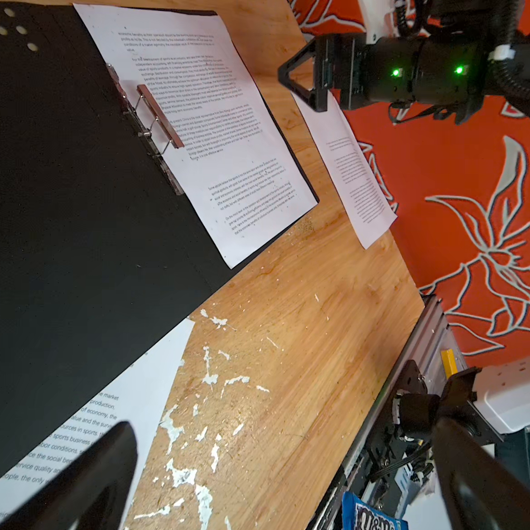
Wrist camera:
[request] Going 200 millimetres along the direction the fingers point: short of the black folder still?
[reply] No.
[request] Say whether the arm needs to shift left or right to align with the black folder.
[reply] left
